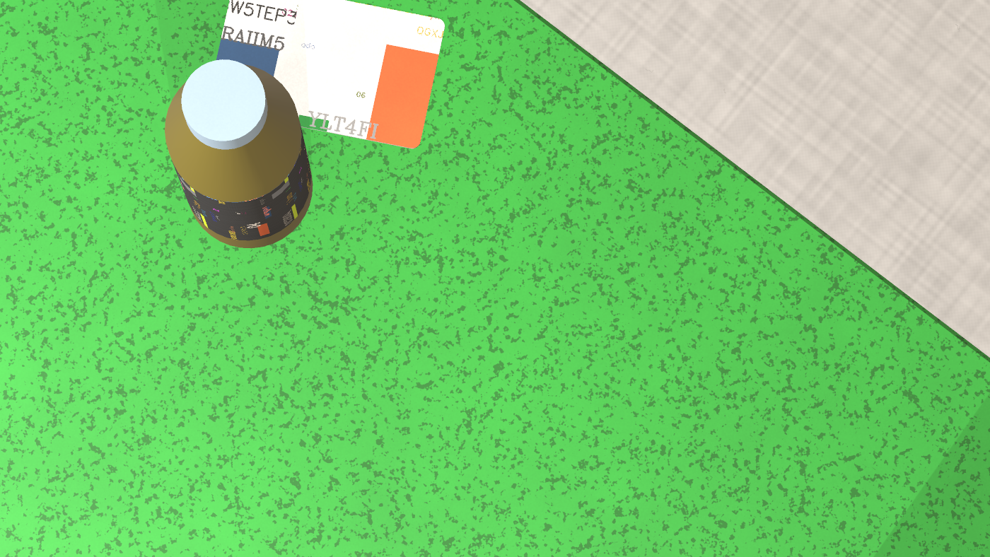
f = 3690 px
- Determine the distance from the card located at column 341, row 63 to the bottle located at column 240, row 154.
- 0.14 metres
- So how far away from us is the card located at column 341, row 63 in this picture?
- 1.46 metres
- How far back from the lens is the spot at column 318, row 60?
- 1.46 metres
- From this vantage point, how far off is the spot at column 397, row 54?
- 1.46 metres
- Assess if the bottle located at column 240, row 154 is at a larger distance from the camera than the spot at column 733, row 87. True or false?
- false
